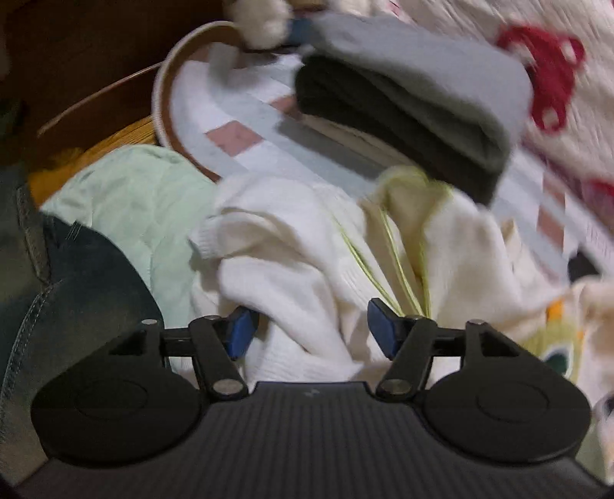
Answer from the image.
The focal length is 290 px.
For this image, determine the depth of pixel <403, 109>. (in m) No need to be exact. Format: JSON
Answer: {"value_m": 0.29}
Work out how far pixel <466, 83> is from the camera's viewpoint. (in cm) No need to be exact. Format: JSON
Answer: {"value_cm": 23}
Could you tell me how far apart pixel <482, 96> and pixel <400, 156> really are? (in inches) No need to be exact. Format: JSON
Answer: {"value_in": 5}
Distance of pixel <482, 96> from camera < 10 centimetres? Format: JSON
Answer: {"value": false}
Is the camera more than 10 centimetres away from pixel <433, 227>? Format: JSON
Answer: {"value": true}
